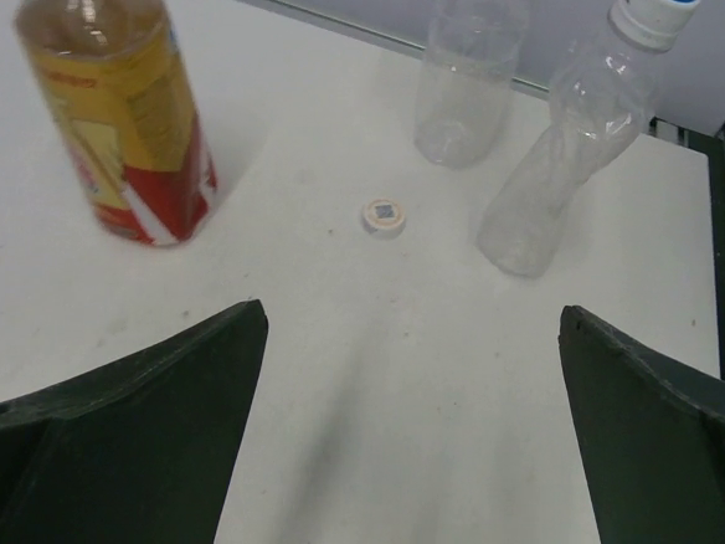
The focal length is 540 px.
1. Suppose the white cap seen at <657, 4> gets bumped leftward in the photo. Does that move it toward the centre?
Yes.
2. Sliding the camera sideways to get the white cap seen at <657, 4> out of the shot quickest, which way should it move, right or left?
Left.
